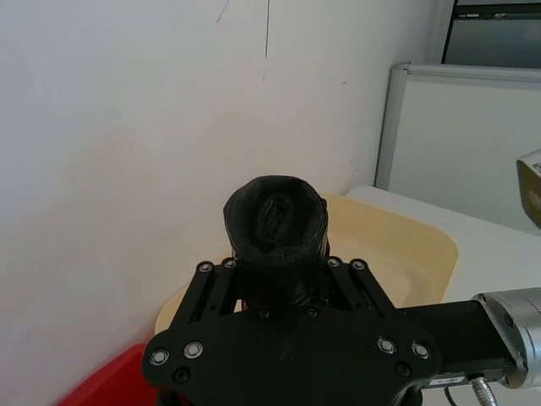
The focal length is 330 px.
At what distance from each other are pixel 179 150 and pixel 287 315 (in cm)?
22.5

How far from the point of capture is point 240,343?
4.32 inches

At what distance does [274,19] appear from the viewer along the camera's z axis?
353 millimetres

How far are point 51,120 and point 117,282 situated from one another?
153 mm

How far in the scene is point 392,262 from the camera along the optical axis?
496 mm

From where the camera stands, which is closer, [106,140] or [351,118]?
[106,140]

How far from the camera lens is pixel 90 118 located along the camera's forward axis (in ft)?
0.762

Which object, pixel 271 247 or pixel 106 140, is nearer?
pixel 271 247

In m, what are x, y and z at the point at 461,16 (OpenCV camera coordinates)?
(0.549, -0.526, 0.956)

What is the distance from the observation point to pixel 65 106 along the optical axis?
0.711 ft

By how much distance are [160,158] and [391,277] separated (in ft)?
1.184

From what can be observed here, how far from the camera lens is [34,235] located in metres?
0.227

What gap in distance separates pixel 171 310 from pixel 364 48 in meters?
0.501

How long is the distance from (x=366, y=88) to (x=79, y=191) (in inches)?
20.91

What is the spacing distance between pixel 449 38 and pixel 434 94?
1.488 feet

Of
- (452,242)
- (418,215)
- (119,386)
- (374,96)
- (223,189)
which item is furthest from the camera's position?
(374,96)

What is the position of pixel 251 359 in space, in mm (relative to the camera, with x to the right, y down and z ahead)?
(-6, 50, 104)

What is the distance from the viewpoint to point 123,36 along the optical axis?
232 mm

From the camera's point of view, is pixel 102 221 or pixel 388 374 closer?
pixel 388 374

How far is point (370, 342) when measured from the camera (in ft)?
0.351

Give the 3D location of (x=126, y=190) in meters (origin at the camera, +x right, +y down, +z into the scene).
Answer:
(-0.121, -0.006, 0.275)

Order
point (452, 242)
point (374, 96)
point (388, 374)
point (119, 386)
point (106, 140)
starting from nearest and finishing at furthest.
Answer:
point (388, 374), point (106, 140), point (119, 386), point (452, 242), point (374, 96)

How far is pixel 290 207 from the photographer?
5.51 inches
